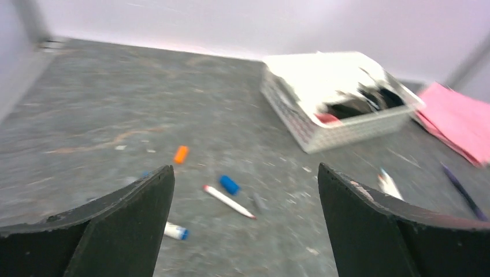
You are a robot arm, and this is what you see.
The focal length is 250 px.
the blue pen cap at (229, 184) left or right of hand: Left.
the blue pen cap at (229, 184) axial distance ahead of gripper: 11 cm.
